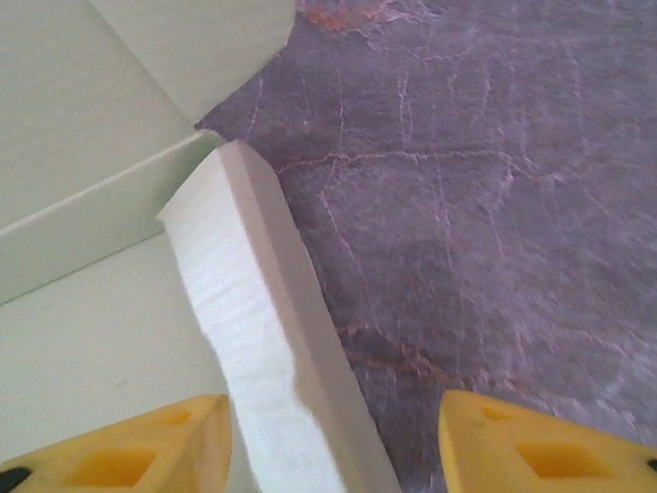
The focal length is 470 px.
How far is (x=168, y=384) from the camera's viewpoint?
0.15m

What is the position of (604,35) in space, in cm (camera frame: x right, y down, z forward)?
(8.0, -6.1, 13.1)

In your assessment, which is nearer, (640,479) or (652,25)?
(640,479)

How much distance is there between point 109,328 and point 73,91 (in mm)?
88

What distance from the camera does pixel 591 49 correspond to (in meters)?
0.13

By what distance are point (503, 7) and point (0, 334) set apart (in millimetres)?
193

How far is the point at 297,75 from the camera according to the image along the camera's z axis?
14.6 cm

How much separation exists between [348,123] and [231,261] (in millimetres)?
62

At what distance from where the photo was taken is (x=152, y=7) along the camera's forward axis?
0.08m

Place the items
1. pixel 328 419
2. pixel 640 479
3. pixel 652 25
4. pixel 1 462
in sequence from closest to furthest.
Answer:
1. pixel 640 479
2. pixel 328 419
3. pixel 652 25
4. pixel 1 462

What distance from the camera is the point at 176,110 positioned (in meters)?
0.10

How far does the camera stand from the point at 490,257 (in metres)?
0.13

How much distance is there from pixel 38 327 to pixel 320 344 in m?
0.11

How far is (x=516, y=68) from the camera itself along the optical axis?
0.14m

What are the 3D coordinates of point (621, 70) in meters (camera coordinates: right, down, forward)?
(0.083, -0.050, 0.130)

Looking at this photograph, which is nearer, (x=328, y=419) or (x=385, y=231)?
(x=328, y=419)

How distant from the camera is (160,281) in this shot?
149 mm

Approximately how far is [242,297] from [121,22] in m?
0.06

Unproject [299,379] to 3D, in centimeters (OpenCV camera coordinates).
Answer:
(-0.6, 2.7, 9.6)

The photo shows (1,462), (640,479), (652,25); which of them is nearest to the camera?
(640,479)

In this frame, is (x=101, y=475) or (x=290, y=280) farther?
(x=290, y=280)

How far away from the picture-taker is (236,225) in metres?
0.10

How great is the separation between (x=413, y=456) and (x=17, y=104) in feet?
0.42
